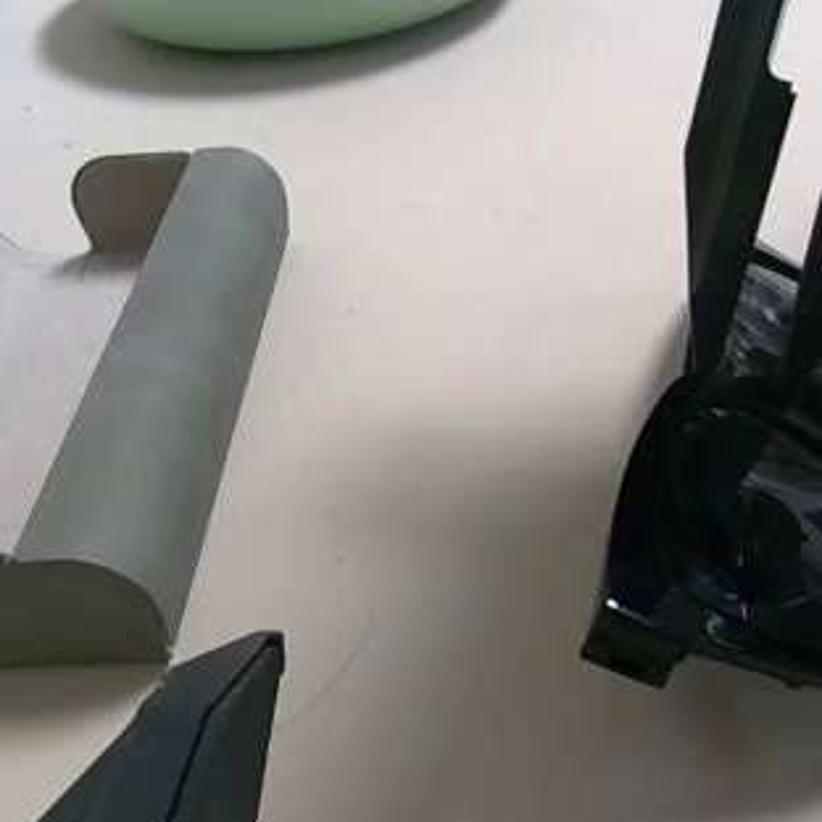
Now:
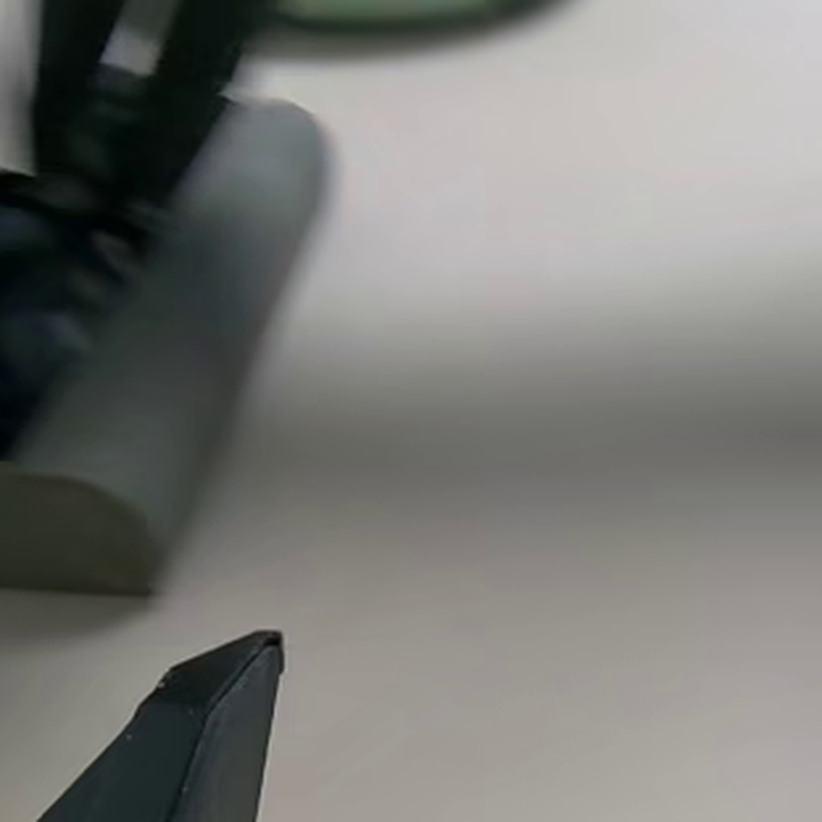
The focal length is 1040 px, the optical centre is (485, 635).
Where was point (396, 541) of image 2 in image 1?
[392, 583]
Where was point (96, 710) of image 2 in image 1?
hidden
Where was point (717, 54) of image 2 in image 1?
[659, 46]
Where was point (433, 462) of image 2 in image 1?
[420, 498]
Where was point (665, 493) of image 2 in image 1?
hidden
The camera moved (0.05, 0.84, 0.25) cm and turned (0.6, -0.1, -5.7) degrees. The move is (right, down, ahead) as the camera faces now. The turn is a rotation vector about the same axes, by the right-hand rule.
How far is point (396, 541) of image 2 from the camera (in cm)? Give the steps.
In image 1: (392, 583)
Lens distortion: small
With the camera's turn undone = (392, 583) rotated by (-0.6, 0.1, 5.7) degrees = (399, 585)
Parallax in y = 585 - 541 = 44 px
Pixels from centre = 585 - 635 = -50 px
Depth = (focal length * move down - pixels from centre * move ahead) / parallax = (1040 * 0.84 - (-50) * 0.25) / 44 = (873.6 - (-12.5)) / 44 = 886.1 / 44 = 20.1 cm
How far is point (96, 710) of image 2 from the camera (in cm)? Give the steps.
In image 1: hidden, so can't triangulate
Estimated depth: about 16.9 cm
